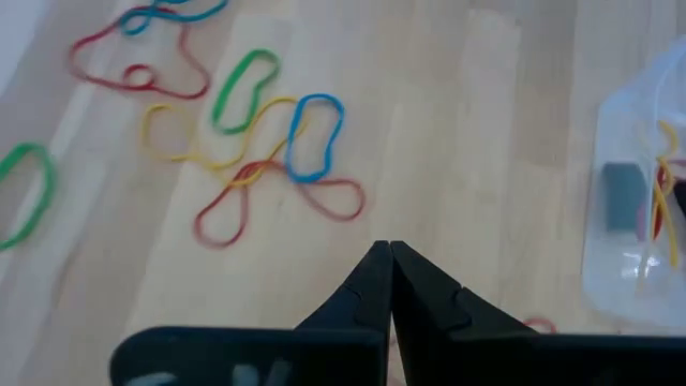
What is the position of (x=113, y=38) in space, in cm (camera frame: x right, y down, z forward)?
(-17.8, -12.2, 26.3)

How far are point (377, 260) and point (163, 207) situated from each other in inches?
7.78

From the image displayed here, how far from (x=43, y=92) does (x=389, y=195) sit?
26.1 centimetres

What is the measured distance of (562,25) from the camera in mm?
300

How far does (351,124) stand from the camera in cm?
26.1

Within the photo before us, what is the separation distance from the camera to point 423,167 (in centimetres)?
25.7

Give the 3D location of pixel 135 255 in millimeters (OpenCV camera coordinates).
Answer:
(-139, 39, 227)

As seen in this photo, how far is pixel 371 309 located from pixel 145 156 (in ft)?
0.777

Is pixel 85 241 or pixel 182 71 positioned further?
pixel 182 71

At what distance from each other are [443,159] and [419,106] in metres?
0.046

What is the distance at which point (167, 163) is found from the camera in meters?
0.243

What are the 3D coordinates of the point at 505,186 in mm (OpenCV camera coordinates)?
(119, -8, 259)

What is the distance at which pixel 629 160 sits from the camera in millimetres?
270

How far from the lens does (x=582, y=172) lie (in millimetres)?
267

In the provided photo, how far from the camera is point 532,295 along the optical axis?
241 millimetres

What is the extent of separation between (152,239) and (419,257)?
0.204 meters

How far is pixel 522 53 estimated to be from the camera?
28.9 cm

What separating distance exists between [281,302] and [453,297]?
0.178 m

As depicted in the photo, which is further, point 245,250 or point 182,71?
point 182,71

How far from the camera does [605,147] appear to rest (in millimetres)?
273
